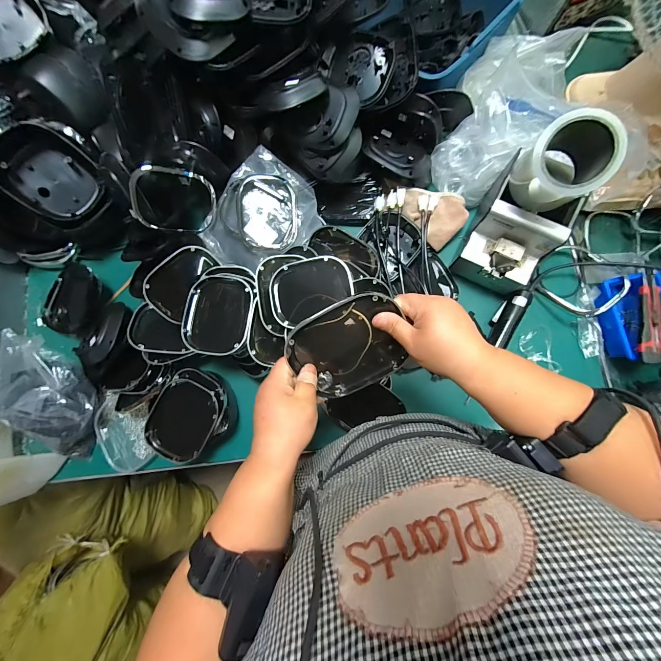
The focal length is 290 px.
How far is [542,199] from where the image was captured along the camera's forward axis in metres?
0.431

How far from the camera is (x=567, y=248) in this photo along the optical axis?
585 millimetres

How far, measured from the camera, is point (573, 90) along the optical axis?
0.589 meters

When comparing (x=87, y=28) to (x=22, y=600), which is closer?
(x=87, y=28)

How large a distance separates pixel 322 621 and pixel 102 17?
2.670 feet

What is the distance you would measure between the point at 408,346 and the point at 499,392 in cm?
9.2

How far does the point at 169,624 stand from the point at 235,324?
386 mm

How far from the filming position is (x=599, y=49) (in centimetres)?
64.9

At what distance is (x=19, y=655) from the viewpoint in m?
0.745

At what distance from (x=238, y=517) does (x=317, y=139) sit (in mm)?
557

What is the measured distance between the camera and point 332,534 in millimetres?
218

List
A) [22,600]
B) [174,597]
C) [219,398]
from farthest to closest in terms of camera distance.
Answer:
[22,600] > [219,398] > [174,597]

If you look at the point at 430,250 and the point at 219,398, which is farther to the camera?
the point at 430,250

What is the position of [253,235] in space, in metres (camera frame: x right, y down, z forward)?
(-0.154, -0.190, 0.579)

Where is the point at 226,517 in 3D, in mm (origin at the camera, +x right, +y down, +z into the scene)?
(-96, 174, 268)

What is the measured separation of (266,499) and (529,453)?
245 mm

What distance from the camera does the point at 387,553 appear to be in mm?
188

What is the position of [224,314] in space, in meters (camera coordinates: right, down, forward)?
(-0.196, -0.029, 0.532)

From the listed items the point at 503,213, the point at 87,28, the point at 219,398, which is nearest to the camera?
the point at 503,213

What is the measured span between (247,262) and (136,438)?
43.7 centimetres

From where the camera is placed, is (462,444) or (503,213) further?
(503,213)

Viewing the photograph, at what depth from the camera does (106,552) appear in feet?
2.639

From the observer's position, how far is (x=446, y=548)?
0.585 feet
